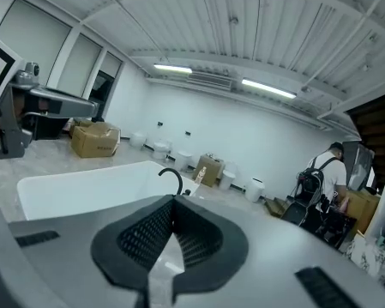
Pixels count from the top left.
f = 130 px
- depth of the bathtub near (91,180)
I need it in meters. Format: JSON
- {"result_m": 0.86}
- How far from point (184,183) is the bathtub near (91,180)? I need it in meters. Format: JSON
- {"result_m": 0.95}
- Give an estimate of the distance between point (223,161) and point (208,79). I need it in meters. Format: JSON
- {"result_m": 2.36}
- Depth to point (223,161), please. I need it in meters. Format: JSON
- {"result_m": 3.83}
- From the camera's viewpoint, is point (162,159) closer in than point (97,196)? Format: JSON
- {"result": false}
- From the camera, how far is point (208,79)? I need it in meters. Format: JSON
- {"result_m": 3.07}
